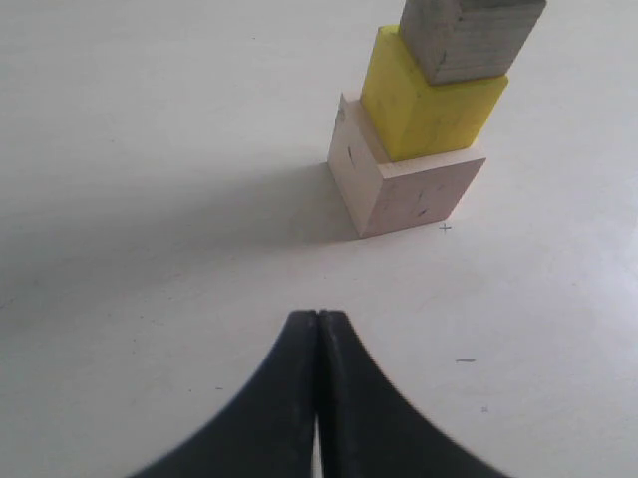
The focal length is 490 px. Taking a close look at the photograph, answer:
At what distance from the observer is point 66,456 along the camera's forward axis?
10.74 inches

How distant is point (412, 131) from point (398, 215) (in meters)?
0.081

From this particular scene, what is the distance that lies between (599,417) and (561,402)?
0.026 m

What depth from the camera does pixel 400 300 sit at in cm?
35.3

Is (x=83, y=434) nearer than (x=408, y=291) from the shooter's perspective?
Yes

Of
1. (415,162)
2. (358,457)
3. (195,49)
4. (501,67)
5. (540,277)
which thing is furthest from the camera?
(195,49)

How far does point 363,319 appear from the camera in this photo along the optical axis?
1.118 ft

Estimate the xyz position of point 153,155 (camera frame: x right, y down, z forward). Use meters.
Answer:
(-0.131, -0.049, 0.395)

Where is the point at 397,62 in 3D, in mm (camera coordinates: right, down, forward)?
(47, -90, 286)

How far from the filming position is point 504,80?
0.288m

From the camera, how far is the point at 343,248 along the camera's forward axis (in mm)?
371

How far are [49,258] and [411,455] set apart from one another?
0.334 m

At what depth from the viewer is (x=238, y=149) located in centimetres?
41.1

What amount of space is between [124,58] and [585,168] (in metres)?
0.434

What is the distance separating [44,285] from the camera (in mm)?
325

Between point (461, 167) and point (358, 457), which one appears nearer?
point (358, 457)

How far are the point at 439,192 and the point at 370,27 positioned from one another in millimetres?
257

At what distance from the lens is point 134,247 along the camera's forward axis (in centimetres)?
34.8

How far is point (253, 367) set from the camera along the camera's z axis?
312 mm

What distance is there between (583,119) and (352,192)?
27.6 centimetres

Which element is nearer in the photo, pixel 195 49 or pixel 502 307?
pixel 502 307

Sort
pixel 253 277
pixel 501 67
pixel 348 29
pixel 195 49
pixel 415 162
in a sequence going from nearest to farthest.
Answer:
pixel 501 67, pixel 415 162, pixel 253 277, pixel 195 49, pixel 348 29

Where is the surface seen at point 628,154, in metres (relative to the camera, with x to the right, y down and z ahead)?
(0.296, -0.059, 0.472)
